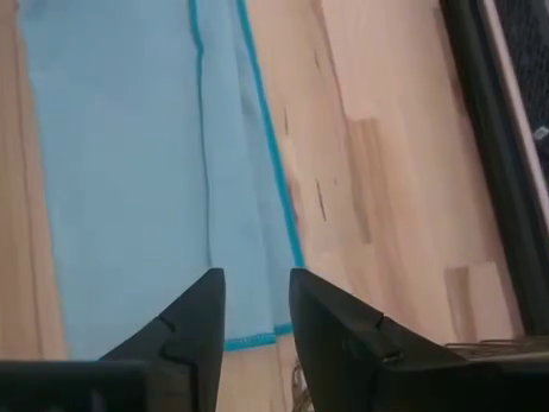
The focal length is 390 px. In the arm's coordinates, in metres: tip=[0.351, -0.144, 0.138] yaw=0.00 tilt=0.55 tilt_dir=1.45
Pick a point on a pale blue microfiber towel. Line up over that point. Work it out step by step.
Pale blue microfiber towel: at (169, 207)
Where the gripper would land: (220, 285)
Gap right in the image ≈ -0.034 m
Gap up in the image ≈ 0.052 m
Image right, in the arm's axes = (cos(yaw), sin(yaw)) = (cos(0.00), sin(0.00)) = (1.000, 0.000)
Image up, in the arm's axes = (-sin(yaw), cos(yaw)) = (0.000, 1.000)
Move = gap right * image right + gap up * image up = -0.034 * (1.000, 0.000) + 0.052 * (0.000, 1.000) = (-0.034, 0.052) m
Target = tip + move = (0.351, -0.144) + (-0.034, 0.052) = (0.317, -0.092) m
Length of the move = sqrt((-0.034)^2 + 0.052^2) = 0.062 m
Lined up already (within 0.02 m)? 0.062 >= 0.02, so no
